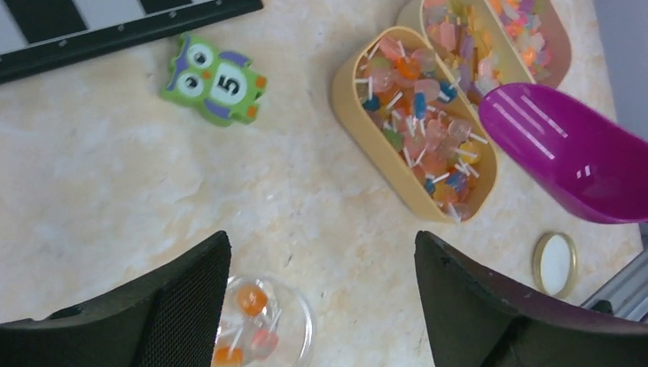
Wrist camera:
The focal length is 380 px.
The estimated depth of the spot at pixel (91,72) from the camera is 25.7 cm.
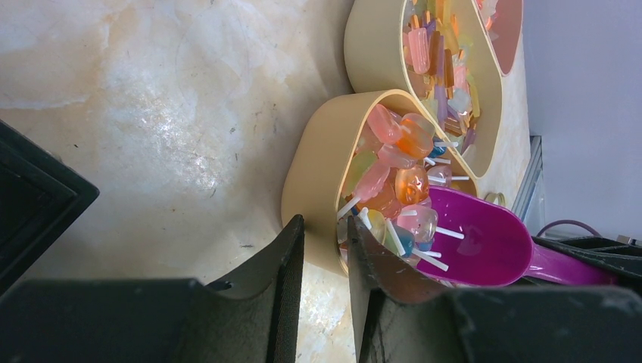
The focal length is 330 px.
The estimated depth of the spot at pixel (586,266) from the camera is 24.8 cm.
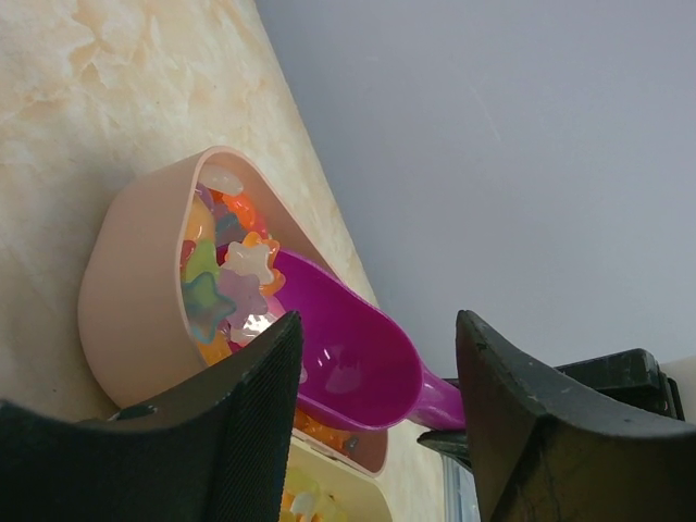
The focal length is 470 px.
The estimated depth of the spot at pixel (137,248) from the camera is 14.4 cm.
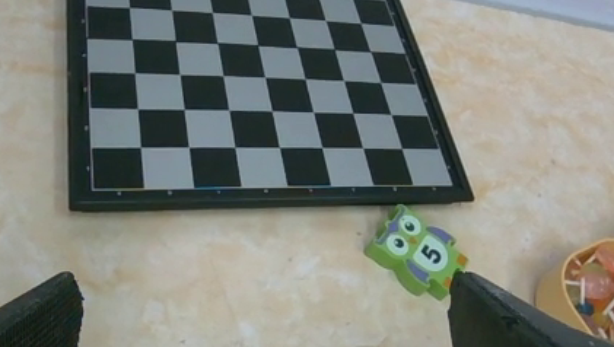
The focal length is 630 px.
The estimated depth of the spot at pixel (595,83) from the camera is 69.2 cm.
